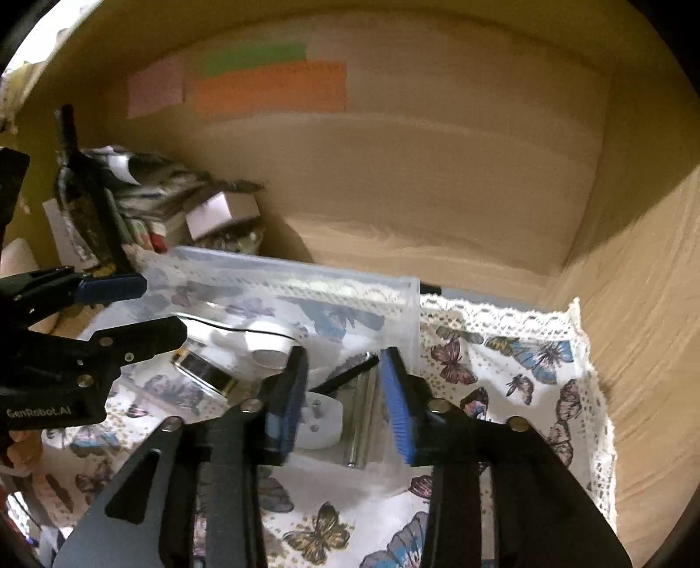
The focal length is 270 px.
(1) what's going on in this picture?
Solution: black grippers are held near a clear plastic box of small items on a butterfly-patterned cloth, with a wooden-looking panel behind and a pile of stuff off to the left.
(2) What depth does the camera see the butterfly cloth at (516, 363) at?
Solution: 0.239 metres
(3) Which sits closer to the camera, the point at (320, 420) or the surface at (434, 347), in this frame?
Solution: The point at (320, 420)
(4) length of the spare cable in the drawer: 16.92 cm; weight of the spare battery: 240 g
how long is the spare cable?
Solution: it's 16.92 cm long.
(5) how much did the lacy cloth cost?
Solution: i can't tell the cloth's price from a photo.
